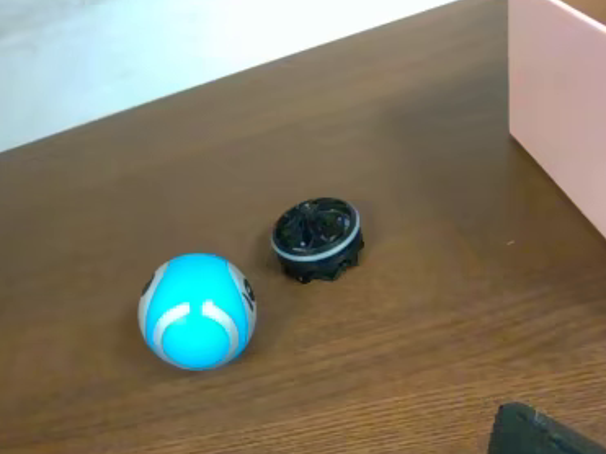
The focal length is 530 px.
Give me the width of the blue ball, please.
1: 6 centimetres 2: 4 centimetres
1
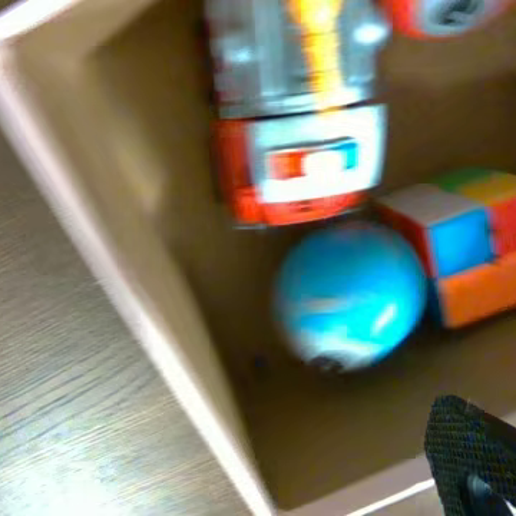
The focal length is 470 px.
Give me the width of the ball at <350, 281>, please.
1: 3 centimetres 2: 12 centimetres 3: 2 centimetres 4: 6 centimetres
4
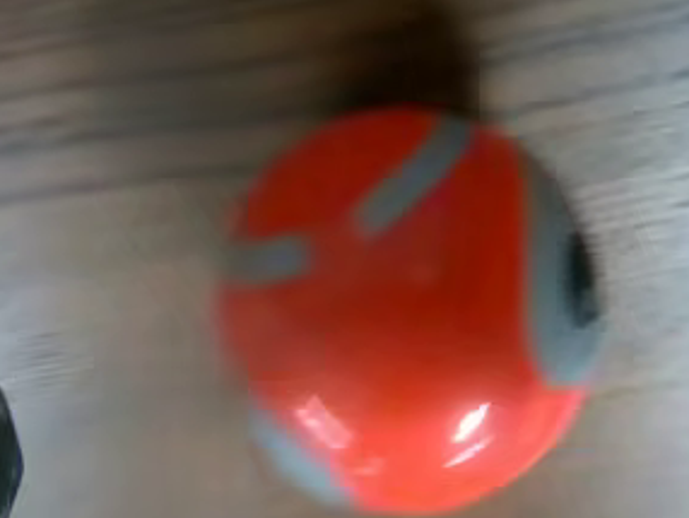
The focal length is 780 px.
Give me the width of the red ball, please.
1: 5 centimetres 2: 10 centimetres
1
